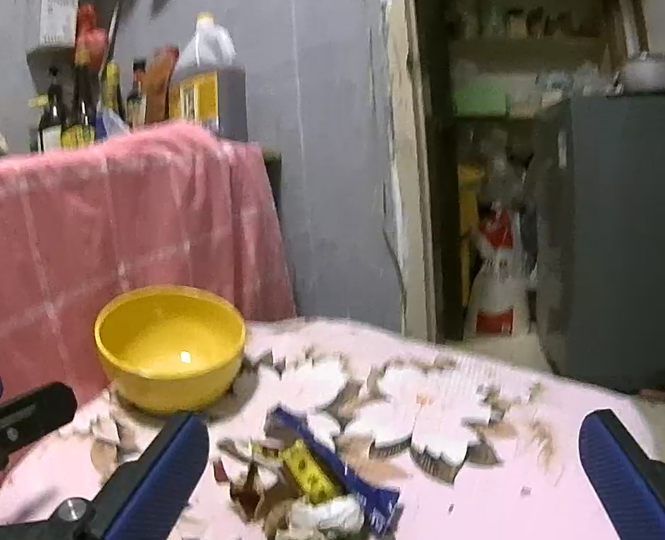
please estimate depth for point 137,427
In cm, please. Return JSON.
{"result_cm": 31.9}
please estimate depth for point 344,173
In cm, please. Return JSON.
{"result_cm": 75.0}
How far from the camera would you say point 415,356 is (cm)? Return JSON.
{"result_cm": 38.5}
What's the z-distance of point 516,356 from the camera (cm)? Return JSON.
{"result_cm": 140.8}
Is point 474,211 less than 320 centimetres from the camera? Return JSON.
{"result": true}
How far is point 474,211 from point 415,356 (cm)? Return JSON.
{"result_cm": 130.5}
